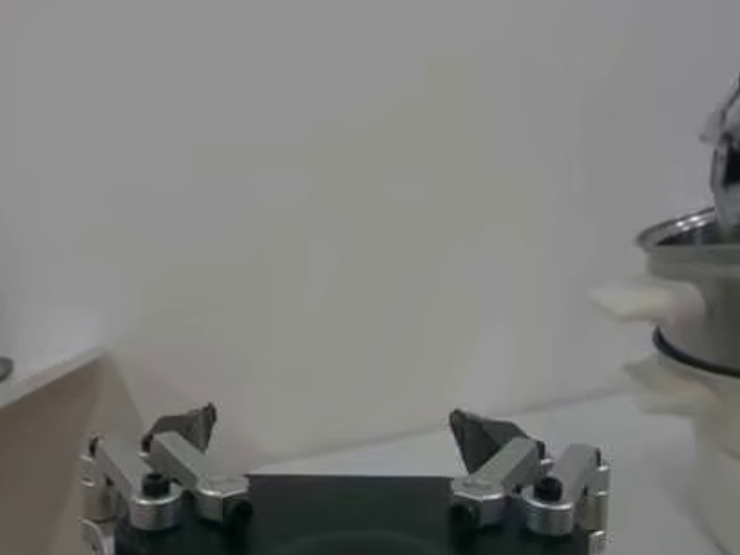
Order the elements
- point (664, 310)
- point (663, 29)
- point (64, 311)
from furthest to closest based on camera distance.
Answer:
point (64, 311) → point (663, 29) → point (664, 310)

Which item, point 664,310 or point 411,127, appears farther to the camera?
point 411,127

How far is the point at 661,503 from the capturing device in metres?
0.474

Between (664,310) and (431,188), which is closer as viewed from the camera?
(664,310)

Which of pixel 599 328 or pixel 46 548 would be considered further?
pixel 46 548

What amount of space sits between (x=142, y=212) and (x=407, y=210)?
1.111 ft

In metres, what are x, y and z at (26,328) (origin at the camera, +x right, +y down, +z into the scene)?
(-0.472, 0.070, 0.773)

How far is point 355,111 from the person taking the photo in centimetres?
71.4

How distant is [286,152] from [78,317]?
1.172 ft

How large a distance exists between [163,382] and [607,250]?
572mm

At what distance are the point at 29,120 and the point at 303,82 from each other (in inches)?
14.49

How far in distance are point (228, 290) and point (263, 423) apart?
0.179 metres

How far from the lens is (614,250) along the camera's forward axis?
0.715 meters

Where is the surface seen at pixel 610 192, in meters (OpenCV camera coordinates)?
(0.271, -0.096, 0.708)

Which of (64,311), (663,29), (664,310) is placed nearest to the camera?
(664,310)

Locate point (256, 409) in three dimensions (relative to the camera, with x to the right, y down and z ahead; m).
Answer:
(-0.148, 0.171, 0.761)

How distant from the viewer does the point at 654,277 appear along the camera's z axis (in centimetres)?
38.9

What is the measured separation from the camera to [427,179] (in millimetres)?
718

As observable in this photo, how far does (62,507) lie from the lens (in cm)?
79.6

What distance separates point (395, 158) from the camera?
0.717 metres

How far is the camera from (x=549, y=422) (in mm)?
683

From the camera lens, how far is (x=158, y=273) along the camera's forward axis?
2.466ft

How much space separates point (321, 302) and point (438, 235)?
164 millimetres
